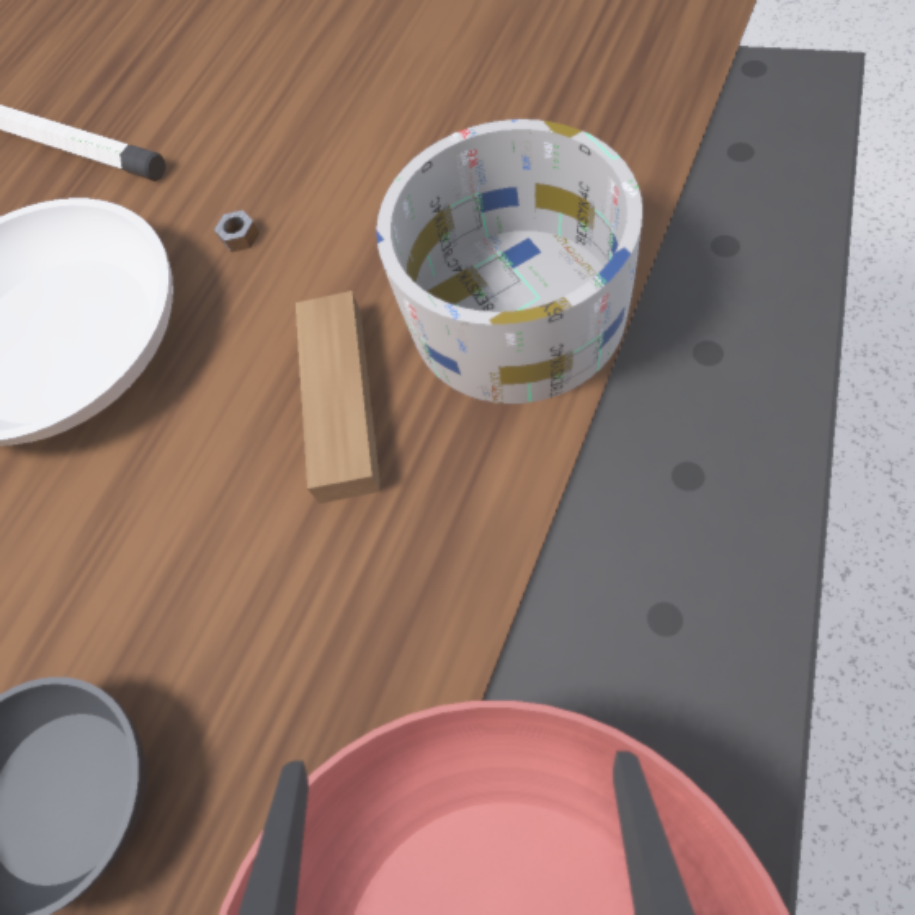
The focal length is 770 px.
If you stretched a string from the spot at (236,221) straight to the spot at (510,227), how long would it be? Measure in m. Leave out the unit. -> 0.103
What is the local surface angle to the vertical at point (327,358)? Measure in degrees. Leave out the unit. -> 90
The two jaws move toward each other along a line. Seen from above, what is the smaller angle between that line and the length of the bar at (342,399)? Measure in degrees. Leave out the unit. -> 83
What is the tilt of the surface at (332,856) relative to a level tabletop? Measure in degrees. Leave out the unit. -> 45
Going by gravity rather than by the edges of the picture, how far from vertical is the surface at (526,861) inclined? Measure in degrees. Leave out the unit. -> 90
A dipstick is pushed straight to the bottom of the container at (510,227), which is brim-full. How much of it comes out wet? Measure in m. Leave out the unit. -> 0.042
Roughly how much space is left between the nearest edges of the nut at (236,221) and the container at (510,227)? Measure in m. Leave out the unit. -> 0.069
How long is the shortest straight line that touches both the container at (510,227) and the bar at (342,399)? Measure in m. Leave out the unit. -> 0.016
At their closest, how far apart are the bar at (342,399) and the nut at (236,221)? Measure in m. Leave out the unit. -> 0.044
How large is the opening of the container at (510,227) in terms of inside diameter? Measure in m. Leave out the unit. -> 0.067
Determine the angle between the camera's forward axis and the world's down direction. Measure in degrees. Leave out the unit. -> 27
